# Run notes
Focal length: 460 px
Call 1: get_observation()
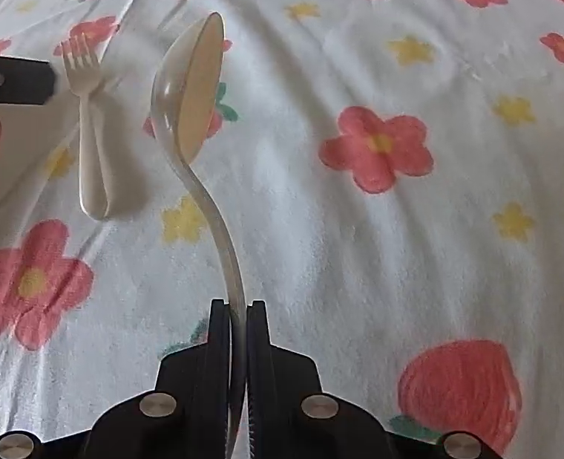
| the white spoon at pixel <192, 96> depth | 136 mm. |
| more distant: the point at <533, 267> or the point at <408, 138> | The point at <408, 138>. |
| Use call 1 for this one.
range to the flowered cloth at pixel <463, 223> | 190 mm. |
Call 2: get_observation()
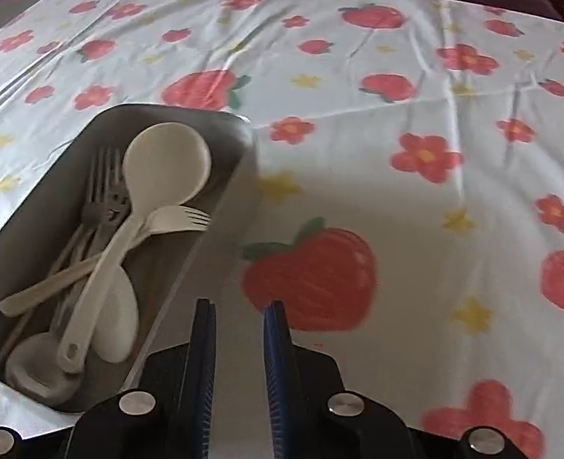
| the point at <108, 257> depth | 239 mm. |
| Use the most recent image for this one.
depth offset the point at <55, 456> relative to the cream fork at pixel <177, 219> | -202 mm. |
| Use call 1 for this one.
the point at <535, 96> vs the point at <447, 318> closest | The point at <447, 318>. |
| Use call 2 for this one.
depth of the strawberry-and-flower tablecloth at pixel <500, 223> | 287 mm. |
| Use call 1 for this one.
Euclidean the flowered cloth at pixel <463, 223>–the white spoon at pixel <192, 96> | 126 mm. |
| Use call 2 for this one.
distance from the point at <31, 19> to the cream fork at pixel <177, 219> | 589 mm. |
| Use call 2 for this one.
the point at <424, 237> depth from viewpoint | 283 mm. |
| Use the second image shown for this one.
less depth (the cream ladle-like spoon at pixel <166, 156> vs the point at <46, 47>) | The cream ladle-like spoon at pixel <166, 156>. |
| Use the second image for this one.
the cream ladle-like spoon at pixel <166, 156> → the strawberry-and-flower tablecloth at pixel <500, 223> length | 228 mm. |
